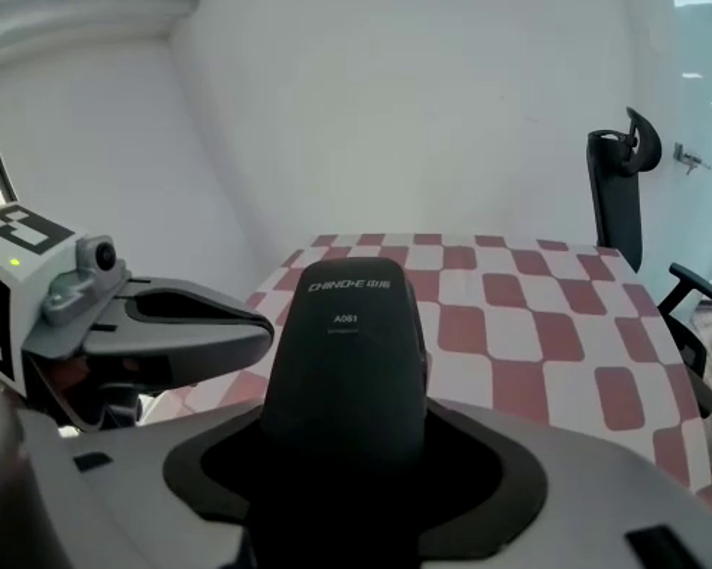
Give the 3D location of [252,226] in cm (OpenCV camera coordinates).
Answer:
(-71.6, -40.8, 139.4)

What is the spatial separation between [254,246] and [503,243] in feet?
5.06

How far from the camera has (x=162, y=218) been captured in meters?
0.89

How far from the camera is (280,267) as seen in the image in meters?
0.53

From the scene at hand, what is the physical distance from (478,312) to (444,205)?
799 mm

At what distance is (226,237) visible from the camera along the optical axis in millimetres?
1302

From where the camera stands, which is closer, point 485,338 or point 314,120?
point 485,338

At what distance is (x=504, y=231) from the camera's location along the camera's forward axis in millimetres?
918

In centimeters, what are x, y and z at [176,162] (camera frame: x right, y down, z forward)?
(-99.4, -69.2, 91.7)

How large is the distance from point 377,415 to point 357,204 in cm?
110.2

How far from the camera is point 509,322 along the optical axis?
271mm

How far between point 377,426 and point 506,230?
1.14 meters

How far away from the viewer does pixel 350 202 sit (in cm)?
108.4

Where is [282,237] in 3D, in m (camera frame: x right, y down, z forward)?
(-0.485, -0.312, 1.380)

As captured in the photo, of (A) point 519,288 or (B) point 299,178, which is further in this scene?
(B) point 299,178

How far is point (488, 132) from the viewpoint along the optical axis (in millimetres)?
688

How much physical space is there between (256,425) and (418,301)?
302 mm

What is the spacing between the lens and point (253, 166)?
3.581ft

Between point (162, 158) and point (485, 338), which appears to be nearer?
point (485, 338)

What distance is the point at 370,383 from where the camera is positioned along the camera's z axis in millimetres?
85

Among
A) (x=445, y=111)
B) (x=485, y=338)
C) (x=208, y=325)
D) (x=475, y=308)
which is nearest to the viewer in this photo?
(x=208, y=325)

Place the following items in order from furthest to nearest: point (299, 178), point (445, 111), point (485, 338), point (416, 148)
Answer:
point (299, 178), point (416, 148), point (445, 111), point (485, 338)

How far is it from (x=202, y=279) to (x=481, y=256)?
1397 millimetres
